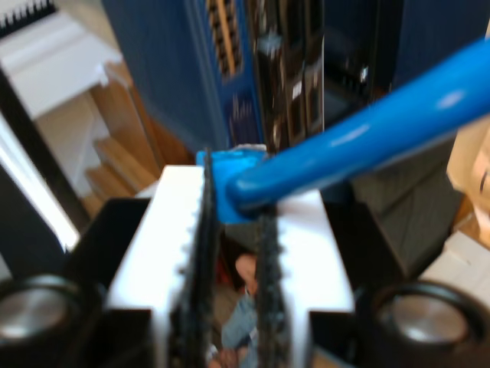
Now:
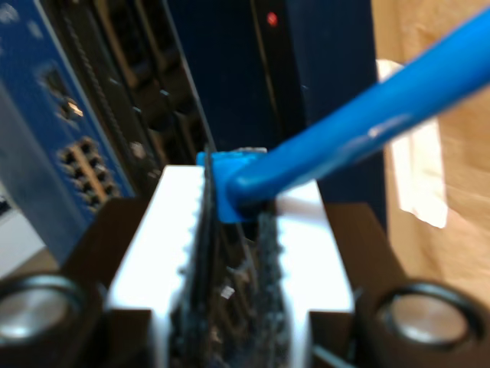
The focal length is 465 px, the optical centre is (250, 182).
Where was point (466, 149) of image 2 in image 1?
out of view
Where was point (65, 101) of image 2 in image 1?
out of view
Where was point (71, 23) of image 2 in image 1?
out of view
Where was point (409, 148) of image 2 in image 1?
out of view
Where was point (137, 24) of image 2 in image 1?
out of view
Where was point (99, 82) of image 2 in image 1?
out of view
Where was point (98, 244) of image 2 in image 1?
on the gripper
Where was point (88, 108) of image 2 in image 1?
out of view
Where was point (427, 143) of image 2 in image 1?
out of view
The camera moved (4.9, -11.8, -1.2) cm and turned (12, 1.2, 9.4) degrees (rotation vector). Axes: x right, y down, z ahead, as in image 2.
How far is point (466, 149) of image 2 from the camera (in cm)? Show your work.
Match in image 1: out of view, so can't triangulate
Estimated depth ~ 37.5 cm
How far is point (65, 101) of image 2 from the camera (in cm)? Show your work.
Match in image 1: out of view, so can't triangulate
Estimated depth ~ 32.5 cm
